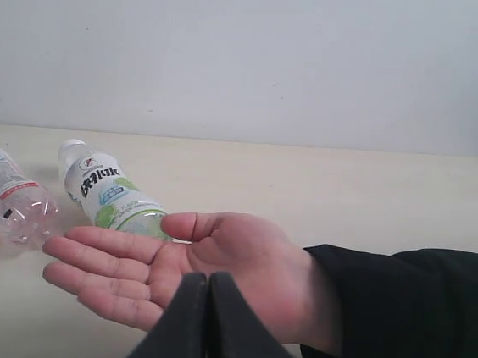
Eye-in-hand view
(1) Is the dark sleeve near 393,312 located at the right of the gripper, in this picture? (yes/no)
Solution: yes
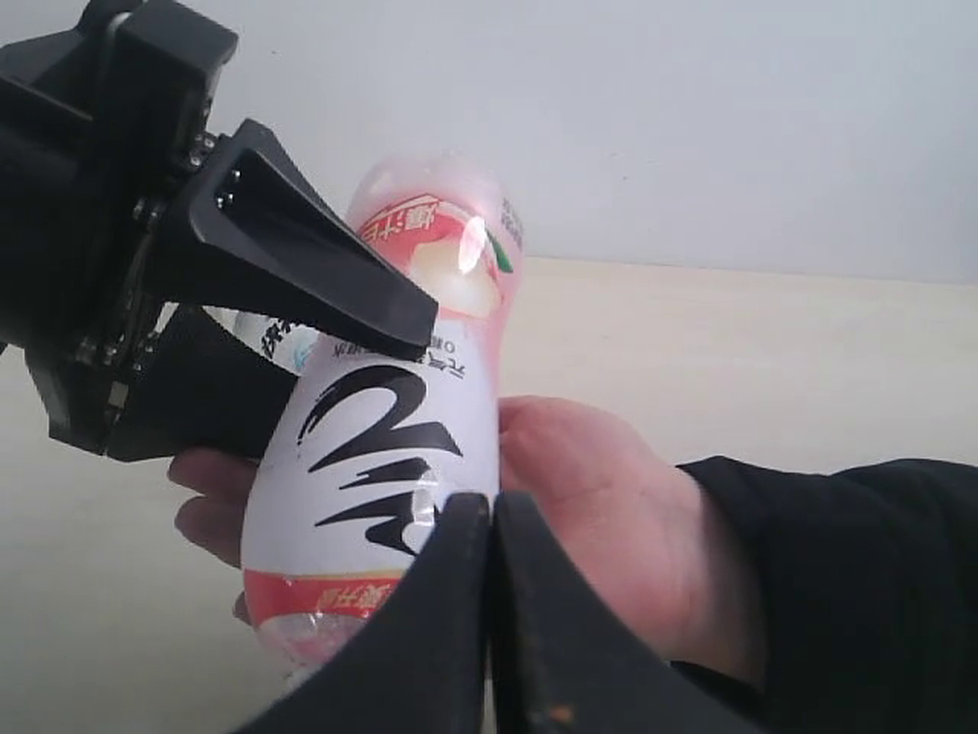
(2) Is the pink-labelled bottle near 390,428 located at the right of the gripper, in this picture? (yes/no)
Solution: no
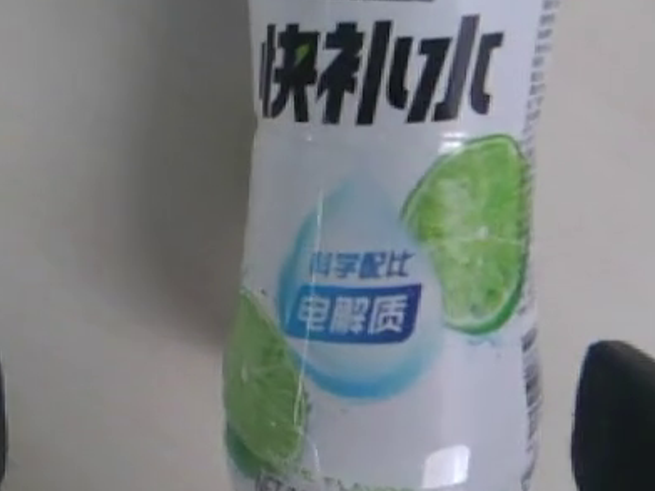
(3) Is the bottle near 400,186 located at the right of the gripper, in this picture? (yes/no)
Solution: yes
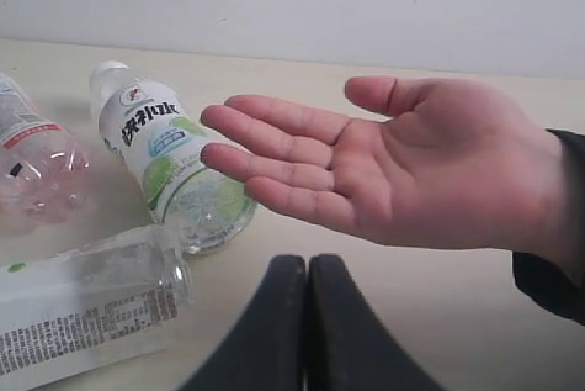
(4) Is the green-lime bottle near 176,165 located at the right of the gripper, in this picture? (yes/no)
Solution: no
